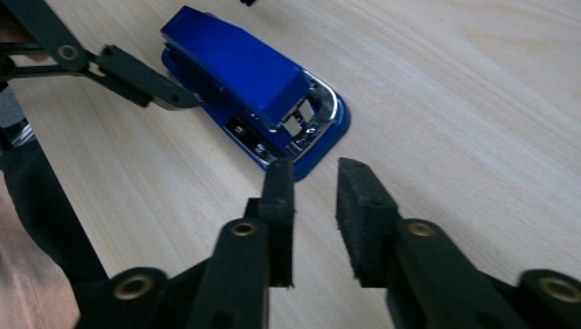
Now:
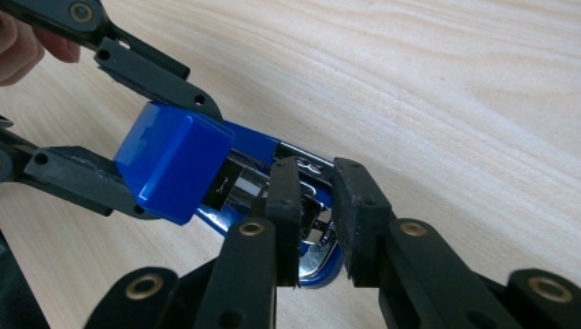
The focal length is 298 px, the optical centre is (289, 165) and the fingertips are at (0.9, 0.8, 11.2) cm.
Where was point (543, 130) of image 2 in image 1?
[518, 71]
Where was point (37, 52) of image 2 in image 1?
out of view
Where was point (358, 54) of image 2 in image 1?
out of view
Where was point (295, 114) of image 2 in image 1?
[308, 38]
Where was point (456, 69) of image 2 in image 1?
[454, 13]
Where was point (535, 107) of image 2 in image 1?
[514, 51]
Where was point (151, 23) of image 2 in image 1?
out of view
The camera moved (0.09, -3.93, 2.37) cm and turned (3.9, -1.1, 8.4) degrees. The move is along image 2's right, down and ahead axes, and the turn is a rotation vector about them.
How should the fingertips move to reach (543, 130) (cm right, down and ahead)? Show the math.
Match in image 1: (518, 71)
Lens distortion: small
With the camera's turn undone = (518, 71) rotated by (-3.9, 1.1, -8.4) degrees = (507, 59)
Parallax in y = 59 - 130 = -71 px
Pixels from centre = 59 - 165 = -106 px
Depth = (focal length * move down - pixels from centre * move ahead) / parallax = (298 * (-3.93) - (-106) * 2.37) / (-71) = (-1171.14 - (-251.22)) / (-71) = -919.92 / (-71) = 13.0 cm
Right of the camera = (x - centre x) * depth / focal length = (543 - 289) * 13.0 / 298 = 11.1 cm
Down from the camera = (y - centre y) * depth / focal length = (130 - 165) * 13.0 / 298 = -1.5 cm
Offset = (right, down, depth) - fingertips = (11.1, -1.5, 13.0) - (0.9, 0.8, 11.2) = (10.2, -2.3, 1.8) cm
Would closing now pinch that exact spot? no
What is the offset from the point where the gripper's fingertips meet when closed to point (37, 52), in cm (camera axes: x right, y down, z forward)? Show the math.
Match in image 1: out of view, so can't triangulate
Estimated depth: about 13.2 cm
Right of the camera = (x - centre x) * depth / focal length = (37 - 289) * 13.2 / 298 = -11.2 cm
Down from the camera = (y - centre y) * depth / focal length = (52 - 165) * 13.2 / 298 = -5.0 cm
Offset = (right, down, depth) - fingertips = (-11.2, -5.0, 13.2) - (0.9, 0.8, 11.2) = (-12.1, -5.8, 2.0) cm
Would closing now pinch that exact spot? no
